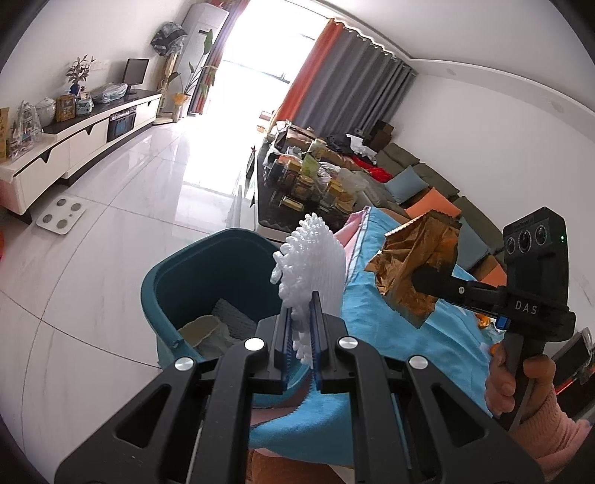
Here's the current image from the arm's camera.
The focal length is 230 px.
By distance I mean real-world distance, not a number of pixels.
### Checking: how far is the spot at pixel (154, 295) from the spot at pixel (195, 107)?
11 feet

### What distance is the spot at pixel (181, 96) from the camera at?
7 feet

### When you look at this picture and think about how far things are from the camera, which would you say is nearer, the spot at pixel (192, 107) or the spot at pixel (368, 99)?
the spot at pixel (192, 107)

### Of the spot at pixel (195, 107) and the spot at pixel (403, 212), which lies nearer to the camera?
the spot at pixel (403, 212)

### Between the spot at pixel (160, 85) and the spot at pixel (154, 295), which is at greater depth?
the spot at pixel (160, 85)

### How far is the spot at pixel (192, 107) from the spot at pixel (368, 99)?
9 feet

